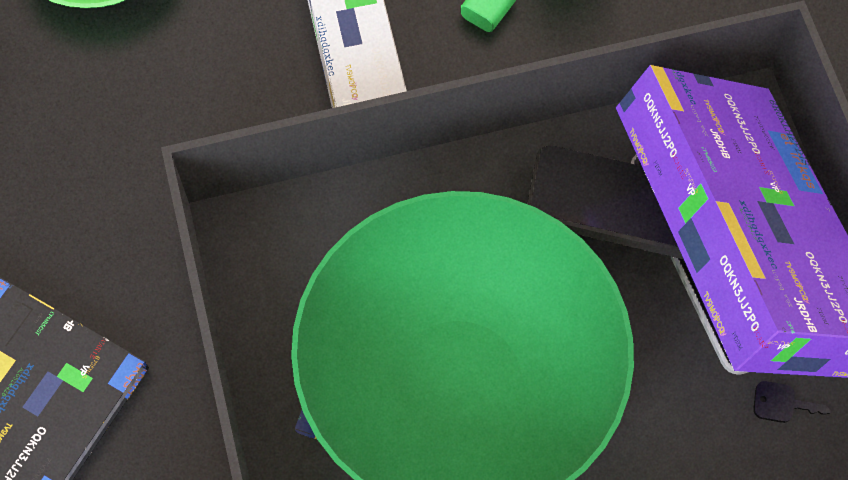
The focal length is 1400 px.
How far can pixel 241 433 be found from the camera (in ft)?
2.71

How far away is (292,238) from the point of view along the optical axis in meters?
0.87

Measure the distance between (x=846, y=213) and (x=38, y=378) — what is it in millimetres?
498

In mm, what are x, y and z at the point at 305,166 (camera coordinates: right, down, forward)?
(-74, -46, 876)

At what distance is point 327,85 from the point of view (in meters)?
0.91

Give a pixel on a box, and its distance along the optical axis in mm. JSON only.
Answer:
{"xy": [745, 219], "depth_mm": 765}

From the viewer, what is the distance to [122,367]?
827 millimetres

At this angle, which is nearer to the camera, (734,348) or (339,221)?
(734,348)

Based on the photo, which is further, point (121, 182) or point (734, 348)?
point (121, 182)

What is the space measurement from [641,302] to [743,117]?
0.13 metres

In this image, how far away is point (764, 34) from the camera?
0.88m

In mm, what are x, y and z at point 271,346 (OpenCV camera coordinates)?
(-92, 64, 845)

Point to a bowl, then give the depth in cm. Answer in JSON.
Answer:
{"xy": [462, 344], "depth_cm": 84.2}

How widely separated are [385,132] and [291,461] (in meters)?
0.21

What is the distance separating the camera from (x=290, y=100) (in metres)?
0.91

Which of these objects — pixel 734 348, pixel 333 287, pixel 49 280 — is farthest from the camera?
pixel 49 280

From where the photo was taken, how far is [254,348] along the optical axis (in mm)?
844

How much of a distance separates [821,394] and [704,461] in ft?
0.28

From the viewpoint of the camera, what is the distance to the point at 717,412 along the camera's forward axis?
0.83m
